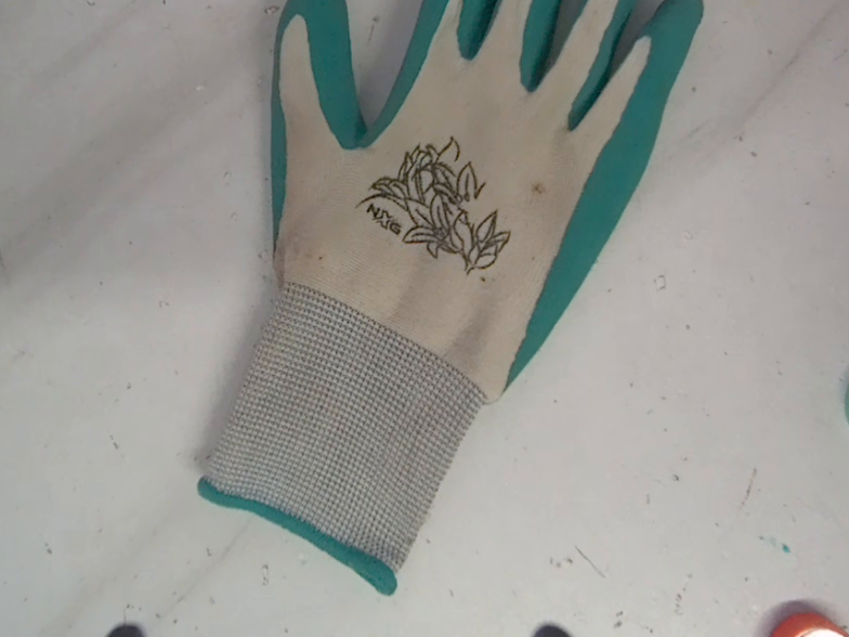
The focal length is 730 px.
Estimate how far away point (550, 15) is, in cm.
23.3
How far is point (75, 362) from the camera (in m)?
0.247
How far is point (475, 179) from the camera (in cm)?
23.6
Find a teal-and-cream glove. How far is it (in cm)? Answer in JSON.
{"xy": [449, 200], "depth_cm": 23.7}
